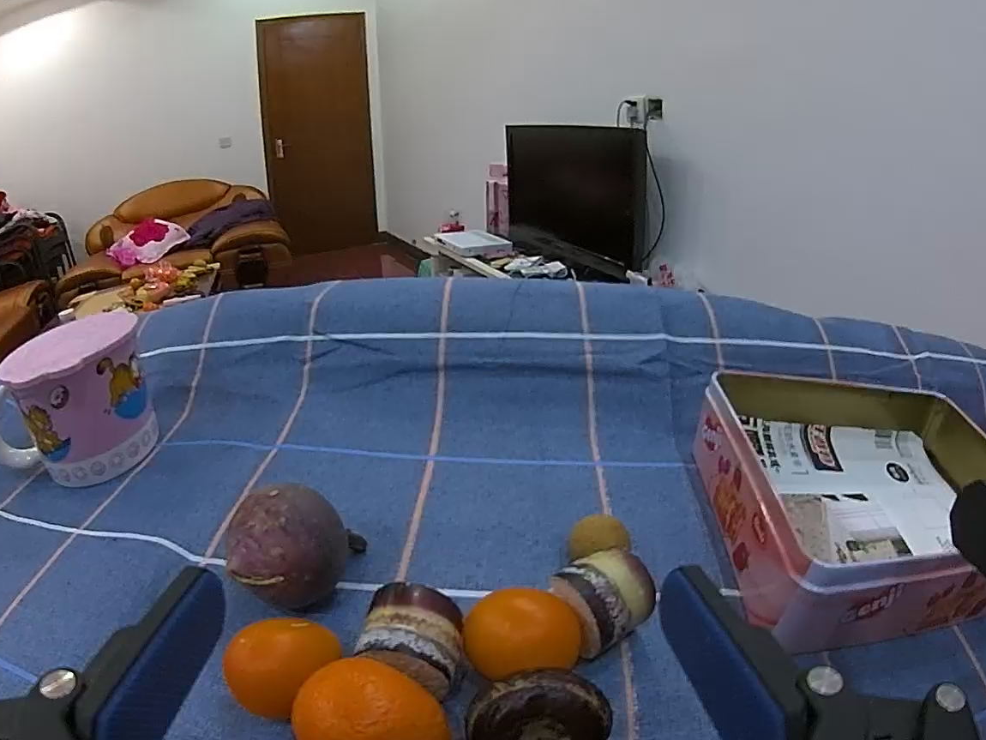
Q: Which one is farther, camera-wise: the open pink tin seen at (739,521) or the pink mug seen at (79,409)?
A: The pink mug.
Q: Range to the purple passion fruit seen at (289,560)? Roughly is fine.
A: Around 7 inches.
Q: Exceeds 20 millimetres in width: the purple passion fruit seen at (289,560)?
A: Yep.
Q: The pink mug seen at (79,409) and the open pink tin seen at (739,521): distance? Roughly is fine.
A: Around 13 inches.
